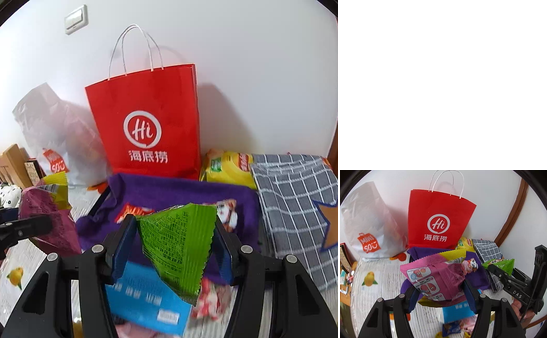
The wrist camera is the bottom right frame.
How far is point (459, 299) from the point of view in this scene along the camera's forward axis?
0.115m

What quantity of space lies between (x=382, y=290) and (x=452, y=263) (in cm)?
27.0

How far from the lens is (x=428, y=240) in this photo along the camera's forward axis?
1.065 feet

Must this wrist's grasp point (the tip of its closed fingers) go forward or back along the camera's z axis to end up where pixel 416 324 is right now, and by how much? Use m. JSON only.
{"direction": "forward", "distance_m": 0.046}

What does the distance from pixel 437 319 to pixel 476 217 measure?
0.541m

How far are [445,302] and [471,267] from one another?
0.253 meters

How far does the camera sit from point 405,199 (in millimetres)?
246

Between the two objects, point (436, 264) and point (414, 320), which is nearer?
point (436, 264)

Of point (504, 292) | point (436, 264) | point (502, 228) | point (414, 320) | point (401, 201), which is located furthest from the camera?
point (502, 228)

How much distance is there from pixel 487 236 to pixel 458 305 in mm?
567

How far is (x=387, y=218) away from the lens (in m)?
0.190

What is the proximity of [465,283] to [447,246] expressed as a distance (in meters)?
0.285

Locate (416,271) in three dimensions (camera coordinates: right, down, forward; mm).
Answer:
(-29, 13, 86)

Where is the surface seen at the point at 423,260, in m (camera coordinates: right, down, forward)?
(-0.023, 0.001, 0.098)

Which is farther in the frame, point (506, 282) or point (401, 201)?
point (401, 201)

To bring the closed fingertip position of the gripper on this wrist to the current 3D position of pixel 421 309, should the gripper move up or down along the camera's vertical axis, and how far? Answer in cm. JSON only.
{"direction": "down", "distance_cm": 12.7}

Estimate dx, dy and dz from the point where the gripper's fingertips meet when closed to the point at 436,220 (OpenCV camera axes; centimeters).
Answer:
(-2.1, -17.3, 12.9)

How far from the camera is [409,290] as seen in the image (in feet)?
0.273

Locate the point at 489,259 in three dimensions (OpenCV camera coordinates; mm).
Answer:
(299, -3, 434)

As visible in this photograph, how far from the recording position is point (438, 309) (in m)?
0.209

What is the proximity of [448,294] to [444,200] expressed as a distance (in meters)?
0.254

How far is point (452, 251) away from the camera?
0.382ft

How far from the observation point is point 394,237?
249 millimetres

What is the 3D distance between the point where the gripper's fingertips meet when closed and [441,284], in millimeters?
44

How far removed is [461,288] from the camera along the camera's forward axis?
10.2 cm

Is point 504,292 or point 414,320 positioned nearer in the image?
point 414,320

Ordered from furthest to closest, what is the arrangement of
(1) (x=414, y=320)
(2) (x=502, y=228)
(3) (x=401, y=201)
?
(2) (x=502, y=228) → (3) (x=401, y=201) → (1) (x=414, y=320)
